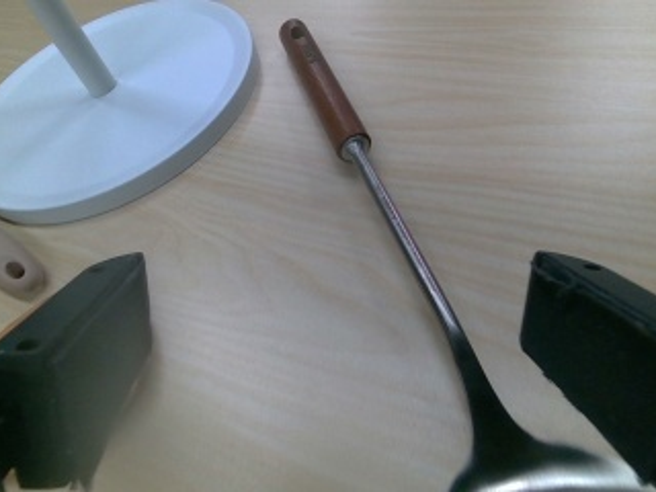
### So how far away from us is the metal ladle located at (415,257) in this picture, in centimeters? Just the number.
17.9

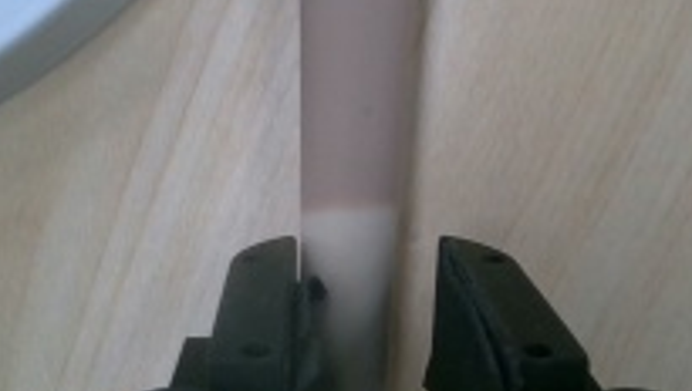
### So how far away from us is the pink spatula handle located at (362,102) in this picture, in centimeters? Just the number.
11.1

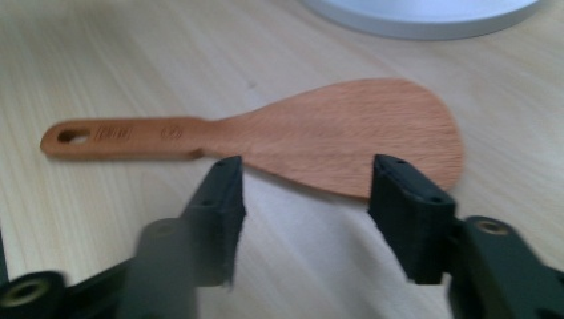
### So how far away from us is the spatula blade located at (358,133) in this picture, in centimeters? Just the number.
14.6

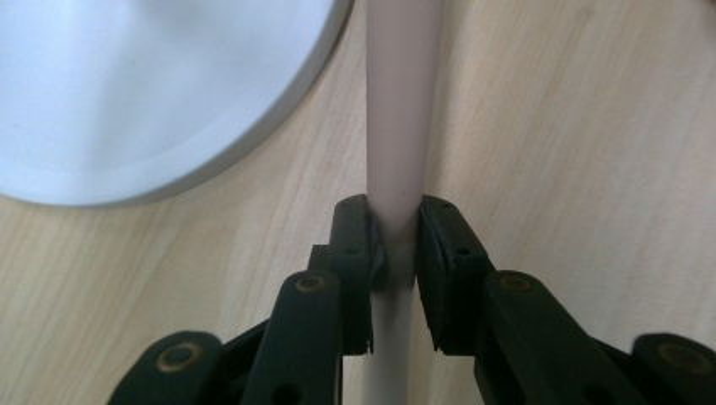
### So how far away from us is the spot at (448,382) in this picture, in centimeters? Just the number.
12.6

